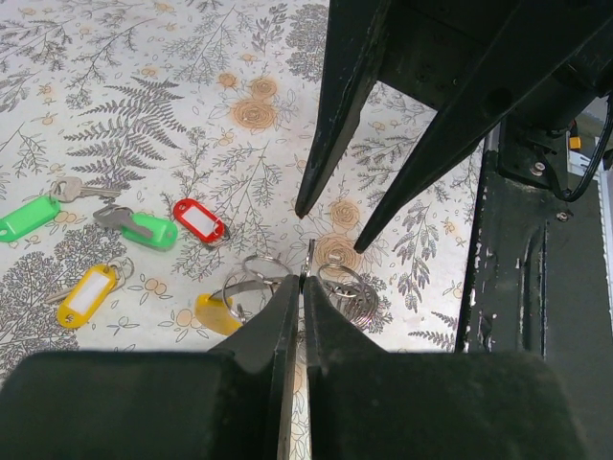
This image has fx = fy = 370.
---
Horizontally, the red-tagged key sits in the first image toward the left.
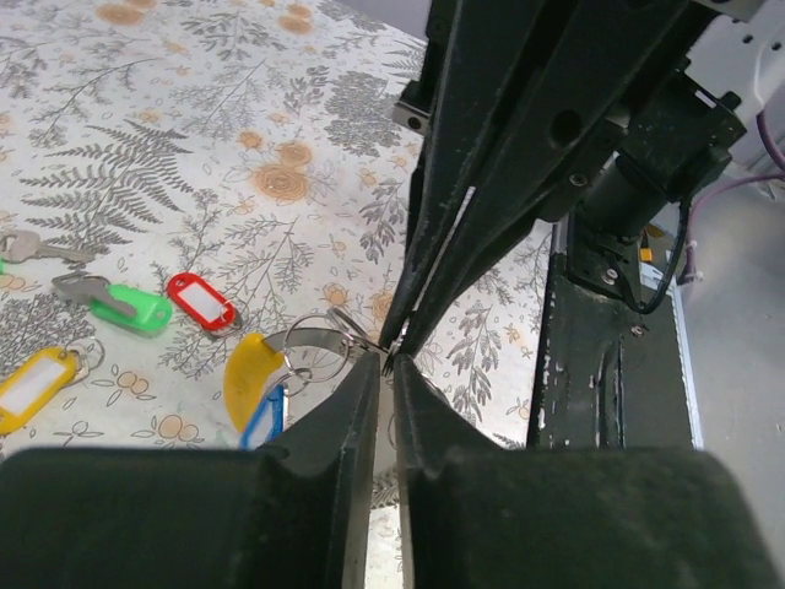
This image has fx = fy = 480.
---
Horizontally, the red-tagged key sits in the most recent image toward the left.
